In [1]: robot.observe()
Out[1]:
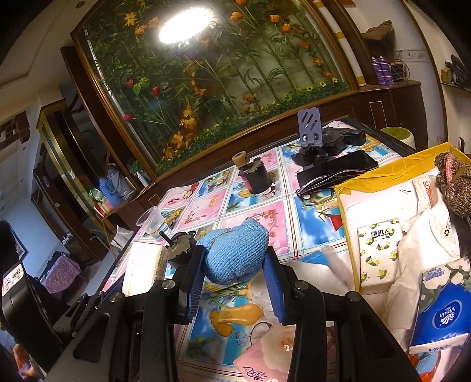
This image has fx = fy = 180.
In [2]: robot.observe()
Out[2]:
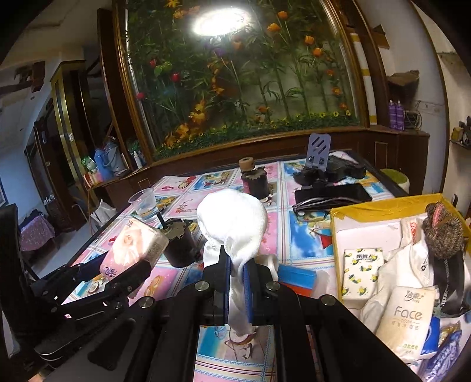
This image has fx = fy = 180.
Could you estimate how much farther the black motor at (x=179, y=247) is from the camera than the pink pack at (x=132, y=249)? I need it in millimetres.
Approximately 104 mm

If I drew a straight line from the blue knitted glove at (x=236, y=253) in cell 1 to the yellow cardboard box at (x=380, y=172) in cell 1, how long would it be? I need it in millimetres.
Approximately 226 mm

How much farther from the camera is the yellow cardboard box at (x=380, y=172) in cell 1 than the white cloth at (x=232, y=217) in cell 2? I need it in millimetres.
67 mm

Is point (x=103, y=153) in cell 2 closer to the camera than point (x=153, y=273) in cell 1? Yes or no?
No

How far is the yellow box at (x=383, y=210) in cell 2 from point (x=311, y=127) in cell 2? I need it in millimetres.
Approximately 1131 mm

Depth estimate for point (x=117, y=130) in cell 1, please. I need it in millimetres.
Approximately 1316 mm

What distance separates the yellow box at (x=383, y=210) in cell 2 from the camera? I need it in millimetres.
Approximately 208 mm

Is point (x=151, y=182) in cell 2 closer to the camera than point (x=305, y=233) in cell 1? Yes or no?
No

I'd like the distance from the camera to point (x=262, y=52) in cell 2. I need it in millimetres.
Approximately 951 mm

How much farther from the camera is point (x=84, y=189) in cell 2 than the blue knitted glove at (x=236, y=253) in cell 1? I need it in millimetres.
1652 mm

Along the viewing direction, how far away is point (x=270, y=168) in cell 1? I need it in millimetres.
Approximately 470 mm

